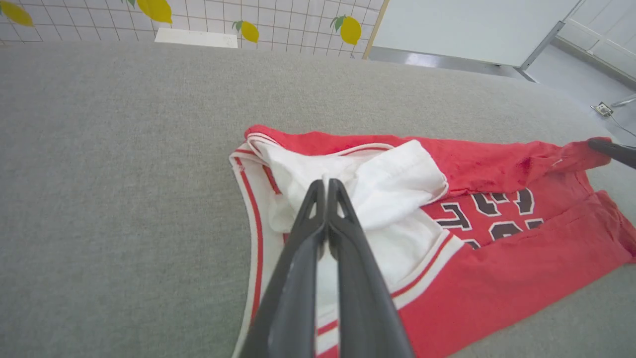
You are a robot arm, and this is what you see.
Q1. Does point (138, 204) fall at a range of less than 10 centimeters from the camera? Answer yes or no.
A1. no

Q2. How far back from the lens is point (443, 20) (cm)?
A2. about 108.2 centimeters

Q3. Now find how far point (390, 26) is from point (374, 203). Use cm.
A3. about 113.8 centimeters

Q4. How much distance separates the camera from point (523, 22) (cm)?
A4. about 117.8 centimeters

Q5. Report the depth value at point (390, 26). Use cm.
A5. about 104.3 centimeters

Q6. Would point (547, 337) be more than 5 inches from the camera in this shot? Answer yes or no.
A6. yes

